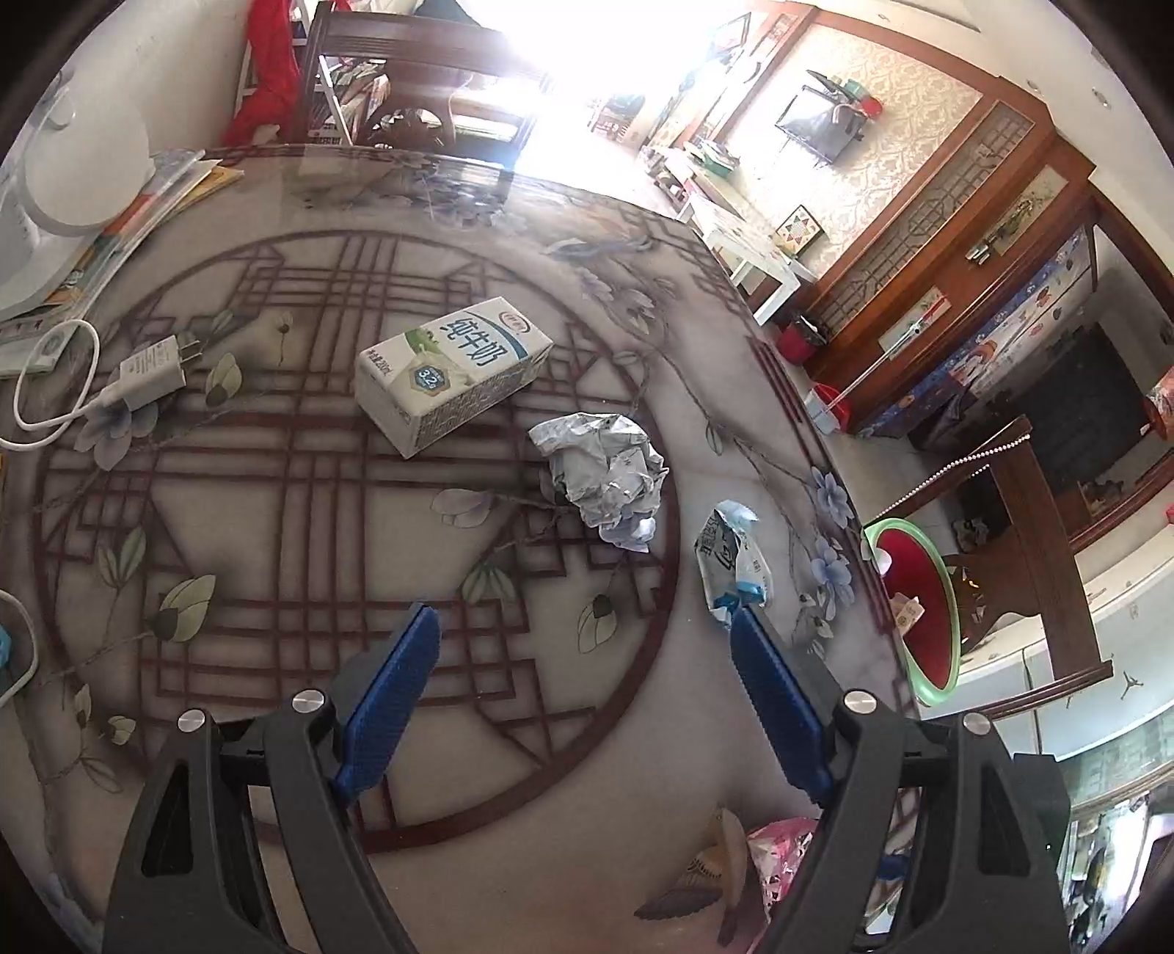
- the crumpled paper ball near (606, 478) depth value: 23 centimetres
- the patterned table near (294, 558) depth value: 18 centimetres
- the white milk carton near (452, 371) depth value: 22 centimetres
- the blue-white wrapper near (731, 562) depth value: 25 centimetres
- approx. length of the crumpled paper ball near (606, 478): 8 centimetres
- width of the crumpled paper ball near (606, 478) in scene: 6 centimetres
